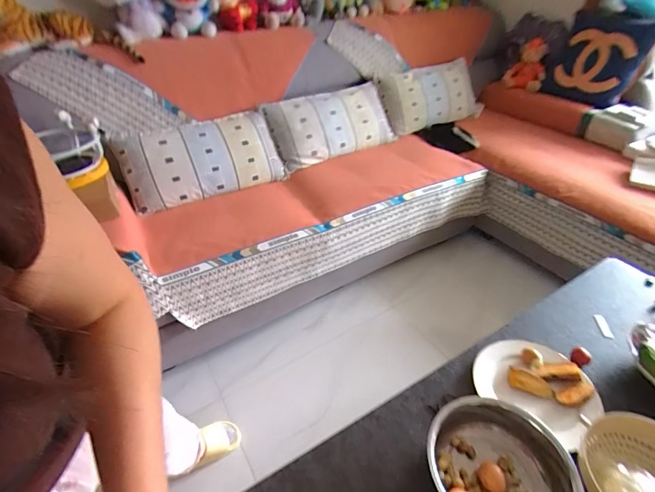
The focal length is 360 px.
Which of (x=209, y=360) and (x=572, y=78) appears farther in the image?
(x=572, y=78)

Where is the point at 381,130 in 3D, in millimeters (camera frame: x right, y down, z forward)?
(277, -593, 1869)

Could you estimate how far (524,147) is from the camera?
1.981 m

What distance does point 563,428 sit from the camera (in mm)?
735

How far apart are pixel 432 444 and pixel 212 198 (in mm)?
1170

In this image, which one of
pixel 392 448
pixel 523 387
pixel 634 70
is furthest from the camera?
pixel 634 70

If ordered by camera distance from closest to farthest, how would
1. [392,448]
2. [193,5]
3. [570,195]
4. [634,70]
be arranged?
[392,448], [193,5], [570,195], [634,70]

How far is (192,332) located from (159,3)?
47.96 inches

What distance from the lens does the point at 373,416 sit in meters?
0.765

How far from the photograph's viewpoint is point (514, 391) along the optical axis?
79.0 centimetres

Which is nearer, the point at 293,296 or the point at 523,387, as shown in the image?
the point at 523,387

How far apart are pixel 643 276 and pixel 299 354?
115.9 cm

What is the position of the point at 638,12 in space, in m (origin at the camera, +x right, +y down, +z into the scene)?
(1.537, -1.151, 1.799)

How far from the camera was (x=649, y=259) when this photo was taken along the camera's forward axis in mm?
1373

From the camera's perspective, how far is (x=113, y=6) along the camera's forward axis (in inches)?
51.45

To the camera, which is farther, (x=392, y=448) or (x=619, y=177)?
(x=619, y=177)

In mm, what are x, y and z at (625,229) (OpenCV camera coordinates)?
(1156, -65, 1410)

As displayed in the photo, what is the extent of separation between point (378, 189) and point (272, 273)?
579 mm

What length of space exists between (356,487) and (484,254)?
1.470 meters

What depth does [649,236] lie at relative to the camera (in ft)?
4.395

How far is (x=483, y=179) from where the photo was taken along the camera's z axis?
1.755 meters

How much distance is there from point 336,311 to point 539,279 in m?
0.967

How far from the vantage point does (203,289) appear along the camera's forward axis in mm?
1214
